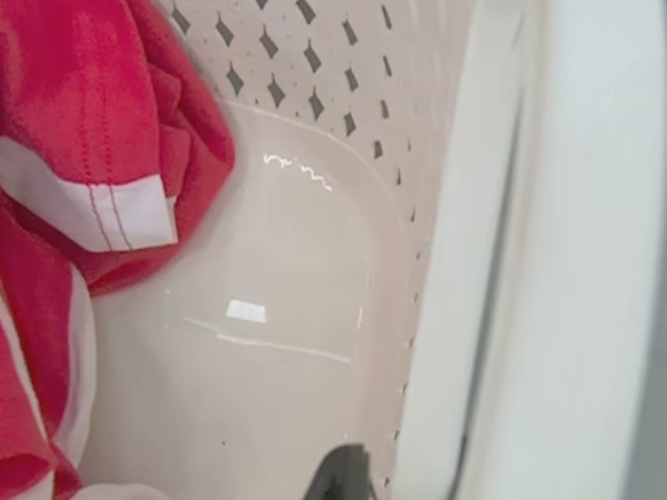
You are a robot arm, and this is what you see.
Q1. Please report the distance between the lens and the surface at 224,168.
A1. 21.8 cm

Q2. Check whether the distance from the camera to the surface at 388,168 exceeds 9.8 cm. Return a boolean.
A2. true

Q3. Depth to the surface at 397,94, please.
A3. 18.6 cm

